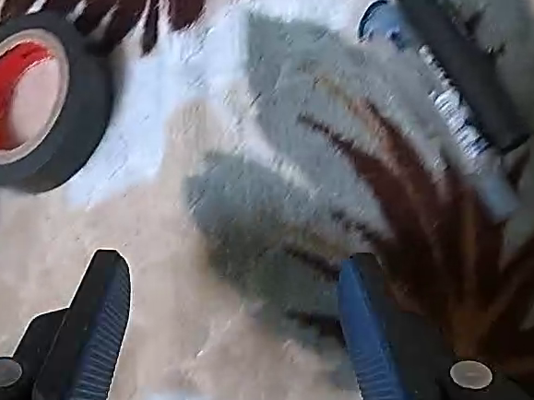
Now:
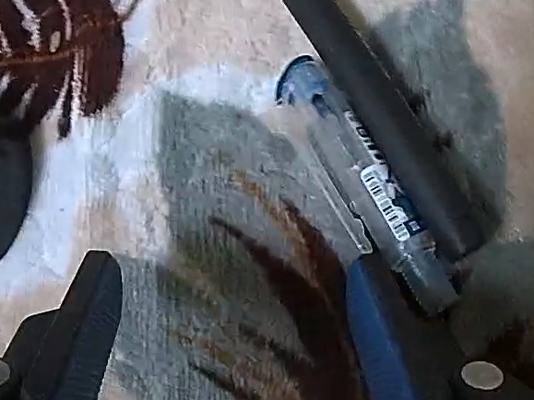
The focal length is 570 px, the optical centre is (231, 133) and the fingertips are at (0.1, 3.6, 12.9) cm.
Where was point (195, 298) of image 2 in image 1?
[286, 188]
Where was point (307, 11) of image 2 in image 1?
out of view
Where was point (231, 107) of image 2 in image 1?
[312, 23]
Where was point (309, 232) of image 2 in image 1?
[389, 127]
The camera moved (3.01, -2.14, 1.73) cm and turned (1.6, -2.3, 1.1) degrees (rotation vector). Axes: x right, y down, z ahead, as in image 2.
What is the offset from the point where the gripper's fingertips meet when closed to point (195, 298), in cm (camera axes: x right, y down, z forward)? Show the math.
Same point in image 1: (286, 188)
Lens distortion: small
With the camera's turn undone = (286, 188) rotated by (-1.6, 2.3, -1.1) degrees = (311, 203)
Parallax in x = 311 - 195 = 116 px
Pixels from centre = 311 - 231 = 80 px
Depth = (focal length × move right - pixels from centre × move ahead) / parallax = (570 × 3.01 - 80 × 1.73) / 116 = (1715.7 - 138.4) / 116 = 1577.3 / 116 = 13.6 cm
Right of the camera ≈ -0.9 cm
Down from the camera ≈ 4.1 cm
From the fingertips = (right, down, depth) - fingertips = (-0.9, 4.1, 13.6) - (0.1, 3.6, 12.9) = (-1.0, 0.5, 0.7) cm
Is that point where the fingertips would close? maybe
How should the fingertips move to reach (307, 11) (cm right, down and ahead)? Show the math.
Same point in image 1: out of view, so can't triangulate
Depth by eye ≈ 13.8 cm
Right of the camera = (x - centre x) × depth / focal length = (307 - 231) × 13.8 / 570 = 1.8 cm
Down from the camera = (y - centre y) × depth / focal length = (11 - 133) × 13.8 / 570 = -3.0 cm
From the fingertips = (right, down, depth) - fingertips = (1.8, -3.0, 13.8) - (0.1, 3.6, 12.9) = (1.7, -6.6, 0.9) cm
Is that point where the fingertips would close? no
